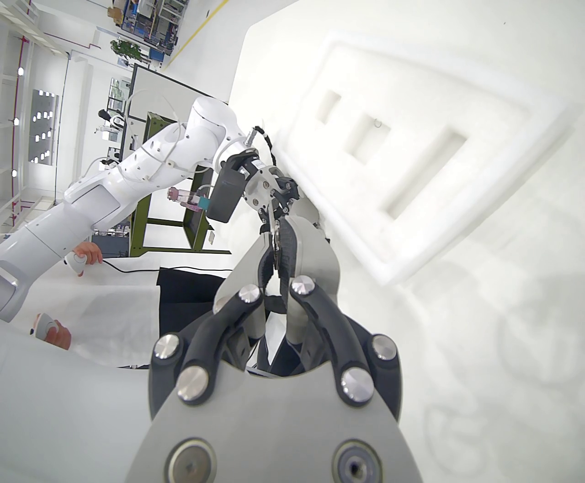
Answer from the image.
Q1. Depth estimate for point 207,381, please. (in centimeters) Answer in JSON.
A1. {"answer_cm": 5.6}

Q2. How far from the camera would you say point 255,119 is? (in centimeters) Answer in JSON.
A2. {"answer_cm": 52.3}

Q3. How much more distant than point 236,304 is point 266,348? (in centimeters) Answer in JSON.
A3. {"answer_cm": 74.1}

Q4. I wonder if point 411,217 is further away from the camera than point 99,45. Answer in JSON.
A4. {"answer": false}

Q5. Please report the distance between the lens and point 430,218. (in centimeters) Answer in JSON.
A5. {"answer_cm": 20.0}

